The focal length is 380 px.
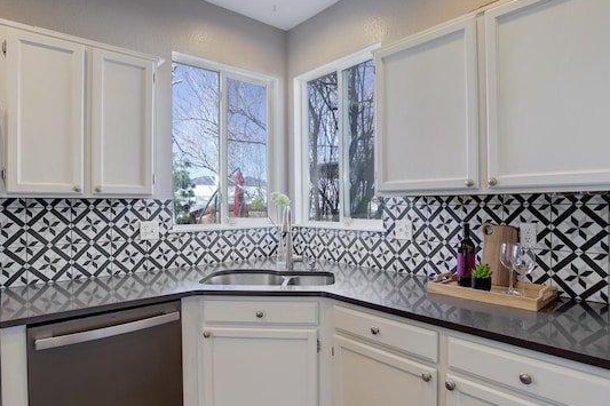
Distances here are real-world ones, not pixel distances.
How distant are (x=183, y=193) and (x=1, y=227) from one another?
3.29ft

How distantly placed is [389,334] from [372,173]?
4.01ft

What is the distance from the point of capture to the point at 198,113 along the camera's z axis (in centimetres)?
273

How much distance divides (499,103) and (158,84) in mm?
1989

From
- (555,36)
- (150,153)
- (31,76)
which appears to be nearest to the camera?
(555,36)

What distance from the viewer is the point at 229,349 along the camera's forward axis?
1895 mm

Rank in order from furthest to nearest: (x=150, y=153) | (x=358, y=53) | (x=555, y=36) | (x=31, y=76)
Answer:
(x=358, y=53) → (x=150, y=153) → (x=31, y=76) → (x=555, y=36)

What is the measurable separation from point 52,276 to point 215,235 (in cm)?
98

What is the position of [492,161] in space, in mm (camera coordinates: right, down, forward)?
(771, -169, 1558)

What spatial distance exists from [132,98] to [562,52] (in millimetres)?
1981

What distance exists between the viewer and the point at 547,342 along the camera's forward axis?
115cm

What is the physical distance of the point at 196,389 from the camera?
1.91 m

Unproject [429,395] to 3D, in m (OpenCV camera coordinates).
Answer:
(0.47, 0.73, 1.43)

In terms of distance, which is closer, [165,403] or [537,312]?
[537,312]

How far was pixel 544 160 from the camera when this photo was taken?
1.43 meters

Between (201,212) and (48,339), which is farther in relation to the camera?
(201,212)

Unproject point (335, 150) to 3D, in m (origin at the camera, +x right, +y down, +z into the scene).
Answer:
(0.23, -0.39, 2.82)

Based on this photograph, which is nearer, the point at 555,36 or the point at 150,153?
the point at 555,36

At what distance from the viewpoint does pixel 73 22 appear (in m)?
2.15

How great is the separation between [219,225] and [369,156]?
1175mm

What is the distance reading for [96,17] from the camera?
7.32 feet

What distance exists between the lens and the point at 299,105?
121 inches

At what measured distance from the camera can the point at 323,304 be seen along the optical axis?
6.08ft
